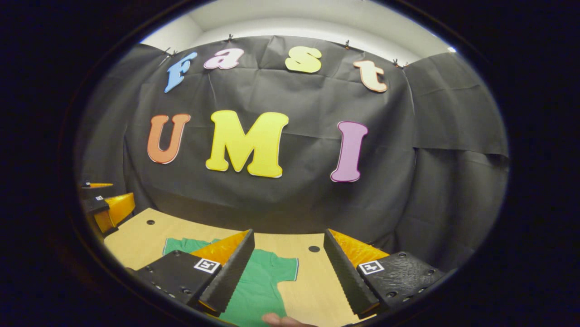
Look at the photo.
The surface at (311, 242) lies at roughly 632 mm from the camera.
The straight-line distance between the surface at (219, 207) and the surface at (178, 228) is 286 mm.
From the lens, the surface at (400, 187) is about 621 mm away.
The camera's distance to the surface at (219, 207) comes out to 601 mm.
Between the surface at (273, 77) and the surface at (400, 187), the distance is 923 mm.
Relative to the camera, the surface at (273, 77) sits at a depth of 569 mm.
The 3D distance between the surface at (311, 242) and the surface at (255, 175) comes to 462 mm.
